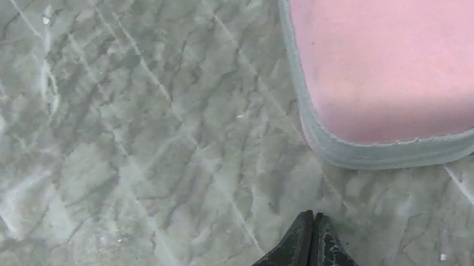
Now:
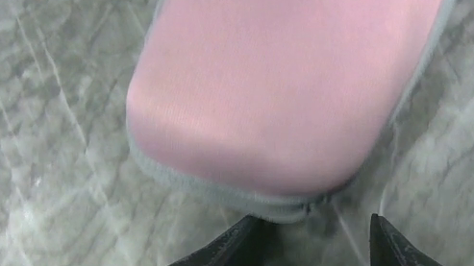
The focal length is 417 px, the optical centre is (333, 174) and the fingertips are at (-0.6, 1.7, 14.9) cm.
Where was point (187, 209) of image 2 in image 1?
[270, 140]
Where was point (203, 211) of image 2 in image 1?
[283, 139]
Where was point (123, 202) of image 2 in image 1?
[212, 143]
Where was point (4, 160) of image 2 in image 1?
[106, 125]
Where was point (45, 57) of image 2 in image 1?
[123, 33]
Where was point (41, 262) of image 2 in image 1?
[153, 206]
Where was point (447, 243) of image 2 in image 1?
out of view
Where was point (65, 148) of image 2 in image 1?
[154, 106]
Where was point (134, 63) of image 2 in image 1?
[197, 24]
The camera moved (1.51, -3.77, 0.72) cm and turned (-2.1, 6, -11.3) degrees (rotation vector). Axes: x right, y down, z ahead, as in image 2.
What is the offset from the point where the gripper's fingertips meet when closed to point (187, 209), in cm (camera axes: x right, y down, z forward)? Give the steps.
Match in image 1: (270, 140)
Lens distortion: small
Corrected for the turn = (270, 140) rotated by (2.1, -6, 11.3) degrees = (234, 107)
Disparity in y = 107 - 209 = -102 px
Pixels from centre = 107 - 174 = -67 px
Depth = (focal length * move down - pixels from centre * move ahead) / disparity = (417 * (-3.77) - (-67) * 0.72) / (-102) = (-1572.09 - (-48.24)) / (-102) = -1523.85 / (-102) = 14.9 cm
Right of the camera = (x - centre x) * depth / focal length = (187 - 333) * 14.9 / 417 = -5.2 cm
Down from the camera = (y - centre y) * depth / focal length = (209 - 174) * 14.9 / 417 = 1.3 cm
Offset = (right, down, depth) - fingertips = (-5.2, 1.3, 14.9) - (-0.6, 1.7, 14.9) = (-4.6, -0.4, 0.0) cm
Between the fingers? maybe
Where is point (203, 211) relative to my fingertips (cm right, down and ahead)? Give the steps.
Match in image 1: (283, 139)
Lens distortion: small
Corrected for the turn = (283, 139) rotated by (2.1, -6, 11.3) degrees = (248, 109)
Disparity in y = 109 - 211 = -102 px
Pixels from centre = 109 - 174 = -65 px
Depth = (focal length * move down - pixels from centre * move ahead) / disparity = (417 * (-3.77) - (-65) * 0.72) / (-102) = (-1572.09 - (-46.8)) / (-102) = -1525.29 / (-102) = 15.0 cm
Right of the camera = (x - centre x) * depth / focal length = (203 - 333) * 15.0 / 417 = -4.7 cm
Down from the camera = (y - centre y) * depth / focal length = (211 - 174) * 15.0 / 417 = 1.3 cm
Offset = (right, down, depth) - fingertips = (-4.7, 1.3, 15.0) - (-0.6, 1.7, 14.9) = (-4.1, -0.4, 0.1) cm
Between the fingers? maybe
